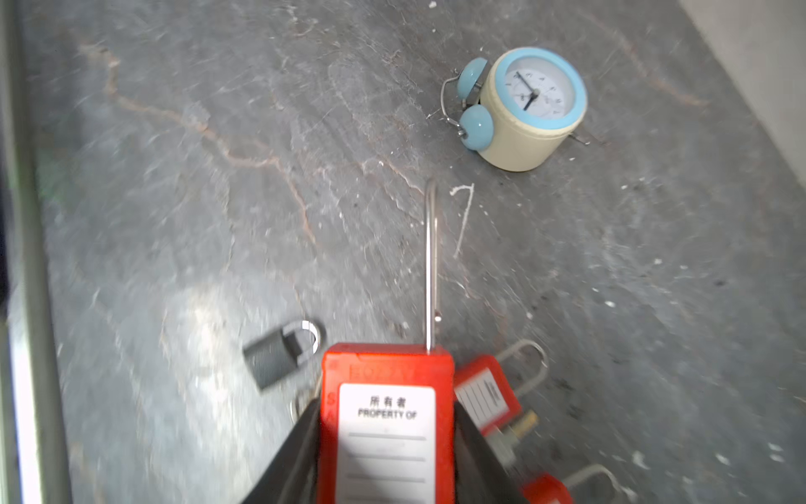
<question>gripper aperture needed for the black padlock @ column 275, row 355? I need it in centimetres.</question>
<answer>~3.2 centimetres.</answer>
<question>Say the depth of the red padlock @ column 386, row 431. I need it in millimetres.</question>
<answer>~78 millimetres.</answer>
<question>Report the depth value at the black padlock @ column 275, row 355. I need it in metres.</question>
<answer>~0.195 metres.</answer>
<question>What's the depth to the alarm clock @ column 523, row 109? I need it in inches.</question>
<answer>~9.1 inches.</answer>
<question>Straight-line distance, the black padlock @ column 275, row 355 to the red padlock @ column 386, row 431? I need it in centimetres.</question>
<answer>~14.1 centimetres.</answer>
